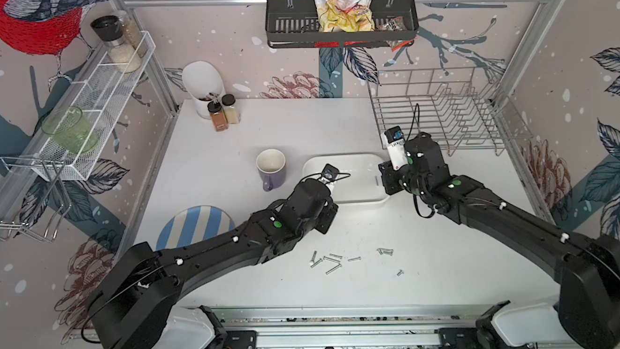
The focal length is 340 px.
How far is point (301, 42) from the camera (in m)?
0.925
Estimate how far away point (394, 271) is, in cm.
86.1
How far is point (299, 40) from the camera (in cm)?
92.8
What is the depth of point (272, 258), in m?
0.610
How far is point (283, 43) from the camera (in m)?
0.922
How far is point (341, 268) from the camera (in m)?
0.865
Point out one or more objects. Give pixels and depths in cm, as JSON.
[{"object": "yellow spice bottle", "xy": [233, 115], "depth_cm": 114.7}, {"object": "metal wire hanger rack", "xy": [28, 196], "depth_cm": 68.5}, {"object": "black lid spice jar", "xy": [110, 29], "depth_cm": 79.9}, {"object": "orange spice bottle", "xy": [220, 122], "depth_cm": 113.0}, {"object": "black wire basket", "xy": [289, 24], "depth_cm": 95.3}, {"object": "white utensil holder", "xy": [205, 82], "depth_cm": 112.9}]
